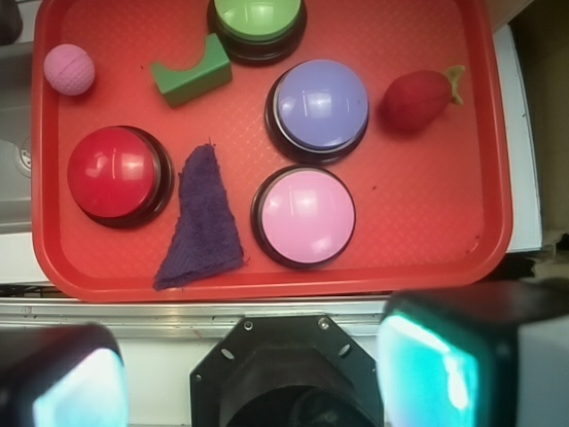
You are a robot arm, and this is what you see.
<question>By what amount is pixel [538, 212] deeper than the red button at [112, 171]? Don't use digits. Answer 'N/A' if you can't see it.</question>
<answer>Eight centimetres</answer>
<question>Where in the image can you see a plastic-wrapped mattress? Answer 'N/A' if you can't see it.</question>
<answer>N/A</answer>
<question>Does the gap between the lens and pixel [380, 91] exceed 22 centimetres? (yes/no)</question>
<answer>Yes</answer>
